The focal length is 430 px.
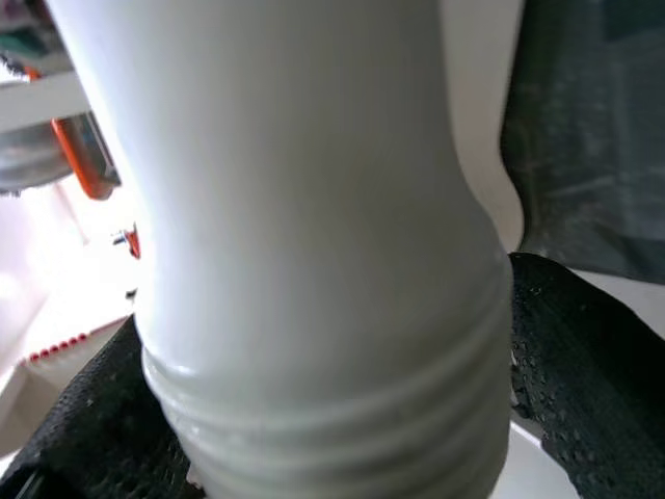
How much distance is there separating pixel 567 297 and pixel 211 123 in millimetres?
62

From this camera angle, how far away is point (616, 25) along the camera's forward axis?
3.64 inches

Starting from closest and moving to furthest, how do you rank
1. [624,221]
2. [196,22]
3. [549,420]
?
[196,22] < [549,420] < [624,221]

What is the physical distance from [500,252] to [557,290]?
0.056 feet

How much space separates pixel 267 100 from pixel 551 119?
9.3 centimetres

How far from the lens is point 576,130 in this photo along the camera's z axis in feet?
0.356

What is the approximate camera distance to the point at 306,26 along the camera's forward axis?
50 millimetres

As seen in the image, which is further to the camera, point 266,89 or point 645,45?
point 645,45

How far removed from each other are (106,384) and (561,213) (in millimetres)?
119

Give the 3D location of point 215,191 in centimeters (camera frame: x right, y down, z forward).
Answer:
(-1.5, -0.7, 5.5)

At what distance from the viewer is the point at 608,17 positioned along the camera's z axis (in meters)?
0.093

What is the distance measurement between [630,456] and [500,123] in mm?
100

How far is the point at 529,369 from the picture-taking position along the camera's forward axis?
3.01 inches

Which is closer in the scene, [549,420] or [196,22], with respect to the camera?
[196,22]

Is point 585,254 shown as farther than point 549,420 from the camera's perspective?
Yes

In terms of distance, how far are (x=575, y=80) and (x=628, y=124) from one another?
0.057 feet

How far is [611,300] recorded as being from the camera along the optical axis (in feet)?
0.223

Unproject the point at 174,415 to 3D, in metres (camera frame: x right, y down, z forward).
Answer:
(-0.023, 0.024, 0.062)

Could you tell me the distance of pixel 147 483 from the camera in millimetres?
62

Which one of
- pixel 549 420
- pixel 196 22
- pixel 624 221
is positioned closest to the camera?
pixel 196 22

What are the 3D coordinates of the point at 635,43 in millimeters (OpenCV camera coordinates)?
(65, -44, 90)

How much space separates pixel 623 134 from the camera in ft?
0.322

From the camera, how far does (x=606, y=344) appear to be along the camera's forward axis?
6.2 cm
